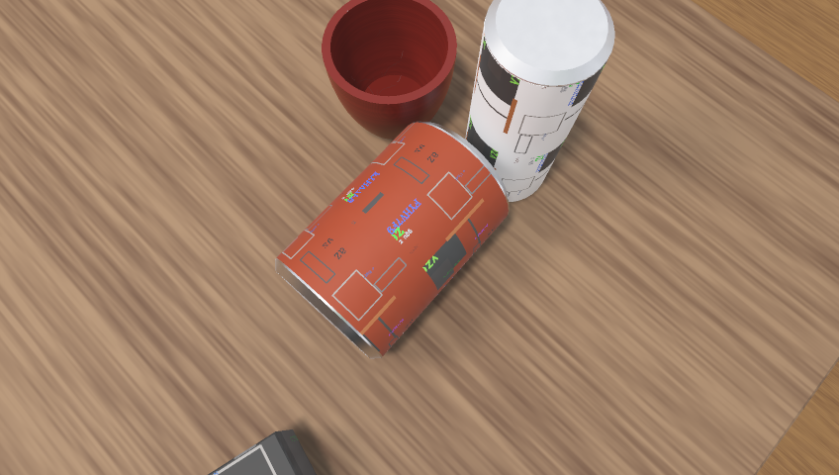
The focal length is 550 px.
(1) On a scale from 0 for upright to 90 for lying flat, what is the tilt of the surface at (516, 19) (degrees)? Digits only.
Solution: 90
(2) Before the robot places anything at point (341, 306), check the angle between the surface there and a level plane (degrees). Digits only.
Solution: 19
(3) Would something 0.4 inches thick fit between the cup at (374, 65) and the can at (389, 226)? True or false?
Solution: False.
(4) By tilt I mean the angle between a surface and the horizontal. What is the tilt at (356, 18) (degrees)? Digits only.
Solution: 88
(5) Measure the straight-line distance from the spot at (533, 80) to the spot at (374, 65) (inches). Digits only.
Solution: 6.5
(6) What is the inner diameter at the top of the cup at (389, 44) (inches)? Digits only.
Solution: 2.5
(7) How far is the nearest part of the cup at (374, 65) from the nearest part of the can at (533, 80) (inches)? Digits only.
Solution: 0.7
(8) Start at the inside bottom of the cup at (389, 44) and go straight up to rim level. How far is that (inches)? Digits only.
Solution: 2.3
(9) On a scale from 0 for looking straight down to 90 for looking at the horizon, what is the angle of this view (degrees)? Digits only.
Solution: 18
